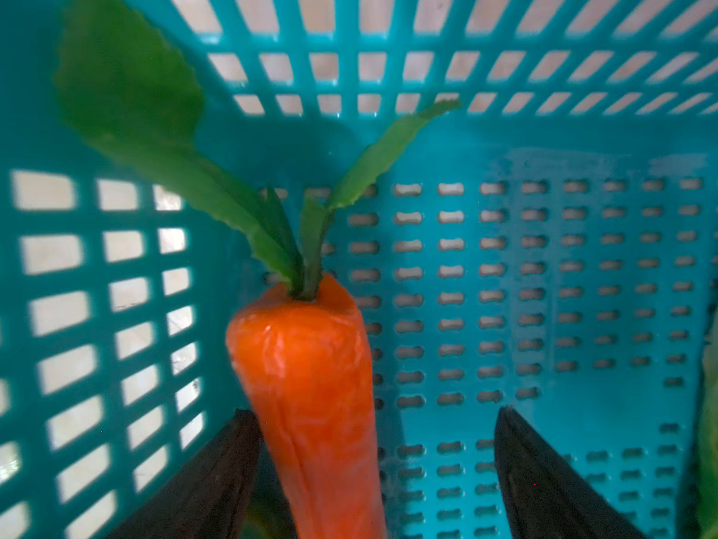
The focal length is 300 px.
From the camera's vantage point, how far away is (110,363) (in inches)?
2.74

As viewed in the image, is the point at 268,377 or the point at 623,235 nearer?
the point at 268,377

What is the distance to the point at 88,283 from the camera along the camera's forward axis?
0.211 ft

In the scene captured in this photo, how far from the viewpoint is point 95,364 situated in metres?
0.07

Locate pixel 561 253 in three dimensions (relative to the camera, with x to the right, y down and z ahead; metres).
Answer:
(0.074, -0.006, 0.106)

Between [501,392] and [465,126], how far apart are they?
9.1 cm

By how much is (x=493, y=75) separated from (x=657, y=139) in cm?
7.6

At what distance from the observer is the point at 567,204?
0.10m

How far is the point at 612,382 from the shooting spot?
0.11 metres

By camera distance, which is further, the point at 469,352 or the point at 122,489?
the point at 469,352

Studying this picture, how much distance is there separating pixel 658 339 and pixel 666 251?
0.03m

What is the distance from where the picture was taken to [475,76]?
2.80 inches

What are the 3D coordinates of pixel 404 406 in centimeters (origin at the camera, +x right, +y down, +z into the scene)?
(1.7, 4.8, 11.5)

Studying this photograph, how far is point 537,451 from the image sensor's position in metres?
0.07

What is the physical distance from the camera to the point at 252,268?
0.10 metres

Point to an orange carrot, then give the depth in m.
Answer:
(310, 396), 0.072 m

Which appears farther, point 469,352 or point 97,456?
point 469,352

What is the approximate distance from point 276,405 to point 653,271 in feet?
0.45
